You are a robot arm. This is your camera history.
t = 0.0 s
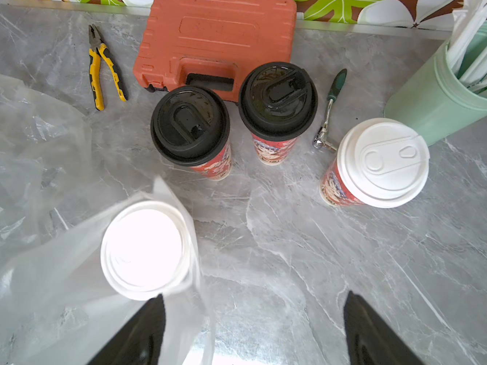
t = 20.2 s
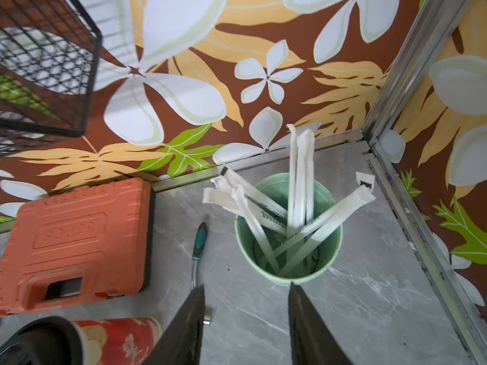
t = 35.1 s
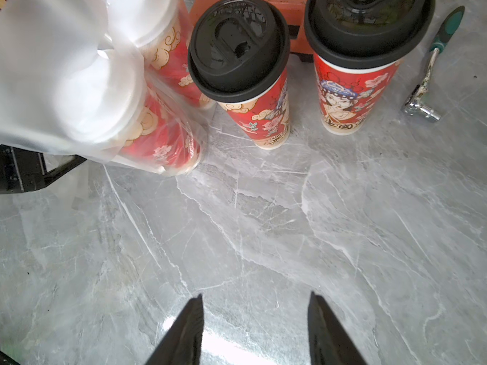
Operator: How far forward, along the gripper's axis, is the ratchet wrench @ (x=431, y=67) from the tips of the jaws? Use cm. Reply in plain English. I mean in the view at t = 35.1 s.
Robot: Around 27.2 cm forward.
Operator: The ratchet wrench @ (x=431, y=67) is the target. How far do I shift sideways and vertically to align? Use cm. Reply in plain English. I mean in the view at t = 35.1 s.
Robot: The move is 22.8 cm to the right and 6.0 cm up.
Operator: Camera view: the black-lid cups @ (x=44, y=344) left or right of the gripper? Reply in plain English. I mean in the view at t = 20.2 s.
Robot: Left.
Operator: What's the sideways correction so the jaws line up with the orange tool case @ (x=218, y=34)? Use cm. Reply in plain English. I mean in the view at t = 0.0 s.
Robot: Around 5.7 cm to the left.
